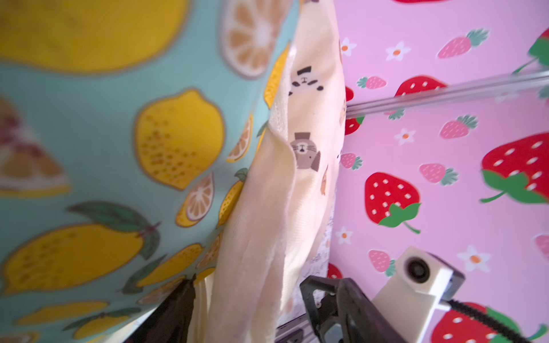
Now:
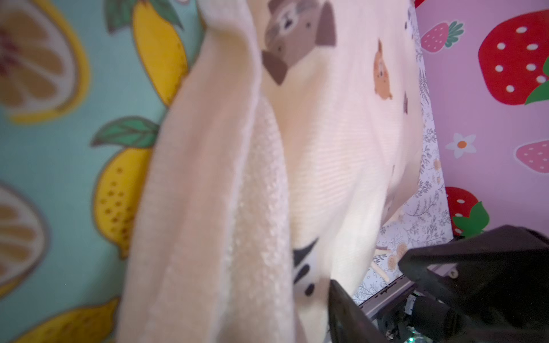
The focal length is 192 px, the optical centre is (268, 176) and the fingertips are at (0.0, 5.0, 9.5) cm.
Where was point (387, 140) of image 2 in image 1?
[318, 216]
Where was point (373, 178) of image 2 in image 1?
[310, 237]
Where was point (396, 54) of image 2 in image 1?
[331, 171]
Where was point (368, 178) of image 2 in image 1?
[309, 236]
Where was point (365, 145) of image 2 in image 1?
[312, 217]
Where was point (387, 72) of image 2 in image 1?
[326, 180]
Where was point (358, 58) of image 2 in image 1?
[320, 175]
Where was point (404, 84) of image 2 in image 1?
[330, 188]
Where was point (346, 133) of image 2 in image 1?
[309, 209]
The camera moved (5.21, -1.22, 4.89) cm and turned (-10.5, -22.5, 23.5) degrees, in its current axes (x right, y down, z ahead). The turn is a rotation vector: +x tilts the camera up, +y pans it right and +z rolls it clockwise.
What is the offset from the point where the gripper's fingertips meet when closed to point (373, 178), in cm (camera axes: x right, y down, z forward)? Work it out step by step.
Match in image 1: (310, 237)
Lens distortion: small, but non-square pixels can throw off triangulation
Estimated depth ≈ 10.3 cm
Right of the camera = (x - centre x) × depth / focal length = (373 - 268) × 10.3 / 192 = 5.6 cm
Down from the camera = (y - centre y) × depth / focal length = (178 - 176) × 10.3 / 192 = 0.1 cm
Offset = (right, down, depth) - fingertips = (5.6, 0.1, 10.3) - (0.0, 5.0, 9.5) = (5.6, -4.9, 0.8) cm
Between the fingers? no
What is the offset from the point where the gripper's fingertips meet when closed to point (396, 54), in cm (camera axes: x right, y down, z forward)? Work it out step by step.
Match in image 1: (331, 171)
Lens distortion: small, but non-square pixels can throw off triangulation
Estimated depth ≈ 14.3 cm
Right of the camera ≈ 9.5 cm
Down from the camera ≈ -8.6 cm
Offset = (right, down, depth) - fingertips = (9.5, -8.6, 14.3) - (0.0, 5.0, 9.5) = (9.5, -13.6, 4.8) cm
Between the fingers? no
